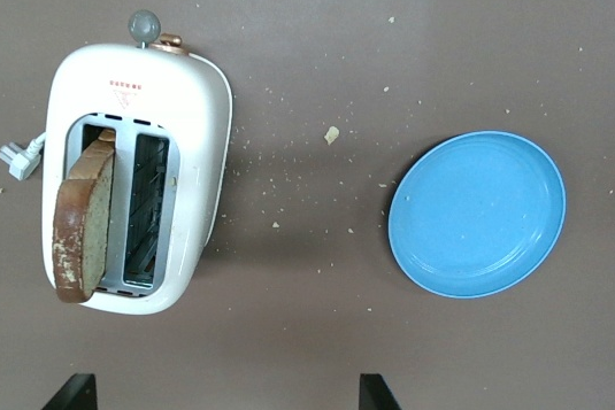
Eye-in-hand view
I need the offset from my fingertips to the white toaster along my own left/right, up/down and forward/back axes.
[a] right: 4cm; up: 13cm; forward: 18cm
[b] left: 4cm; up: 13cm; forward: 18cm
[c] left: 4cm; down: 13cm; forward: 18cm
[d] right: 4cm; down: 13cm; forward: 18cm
b
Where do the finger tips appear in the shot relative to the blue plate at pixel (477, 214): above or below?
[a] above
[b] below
b
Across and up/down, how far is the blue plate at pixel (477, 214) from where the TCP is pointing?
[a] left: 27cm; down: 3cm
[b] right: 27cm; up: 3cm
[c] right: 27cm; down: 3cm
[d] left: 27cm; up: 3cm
b
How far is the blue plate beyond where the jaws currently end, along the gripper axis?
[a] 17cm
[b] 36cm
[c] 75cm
b
